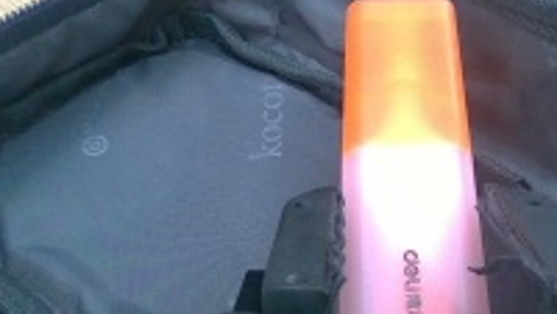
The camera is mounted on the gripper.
<question>At what distance from the camera does the orange highlighter at 405,173 appear?</question>
<answer>approx. 95 mm</answer>
<question>what is distance of the open pencil case at 121,187 to the camera</question>
<answer>approx. 157 mm</answer>
<question>What's the range from the camera to the spot at pixel 148,262?</question>
<answer>approx. 144 mm</answer>
<question>please estimate depth for the spot at pixel 168,73</question>
<answer>approx. 182 mm</answer>
<question>Looking from the camera, how much further away is the spot at pixel 26,165 than the spot at pixel 410,115?</question>
<answer>approx. 63 mm</answer>
<question>The spot at pixel 48,20 or the spot at pixel 157,29: which one is farther away from the camera?</question>
<answer>the spot at pixel 157,29</answer>
